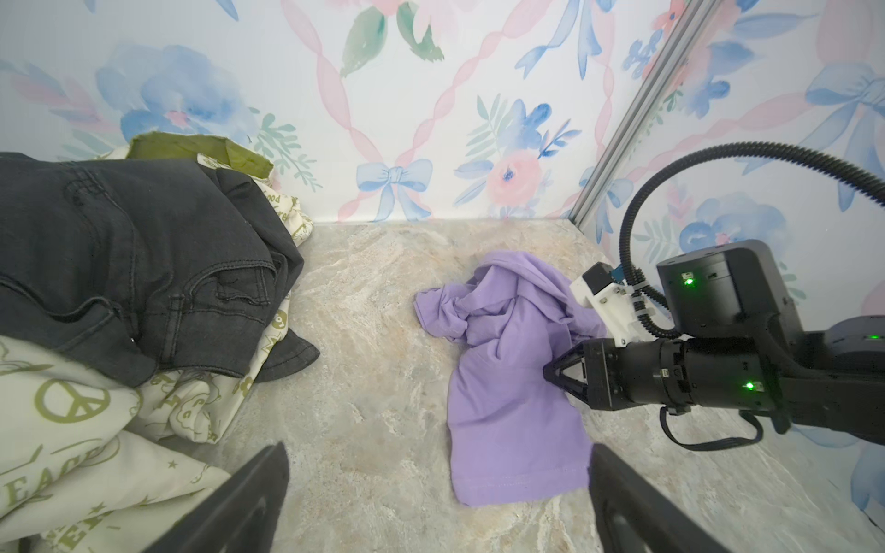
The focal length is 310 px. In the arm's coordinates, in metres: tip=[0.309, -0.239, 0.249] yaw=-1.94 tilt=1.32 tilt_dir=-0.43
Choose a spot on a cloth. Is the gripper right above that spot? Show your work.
Cloth: pixel (521, 442)
Spot straight below the gripper: below the image
Error right in the image ≈ 0.151 m
Error up in the image ≈ 0.110 m
Image right, in the arm's axes = (cos(yaw), sin(yaw)) = (cos(-1.94), sin(-1.94)) = (-0.361, -0.933)
Image up, in the arm's axes = (-sin(yaw), cos(yaw)) = (0.933, -0.361)
Move = error right × image right + error up × image up = 0.151 × (-0.361, -0.933) + 0.110 × (0.933, -0.361) = (0.048, -0.181) m
Target = tip + move = (0.309, -0.239) + (0.048, -0.181) = (0.357, -0.420) m
Length of the move = √(0.048² + (-0.181)²) = 0.187 m
Lined up (within 0.02 m)? 0.187 ≥ 0.02, so no
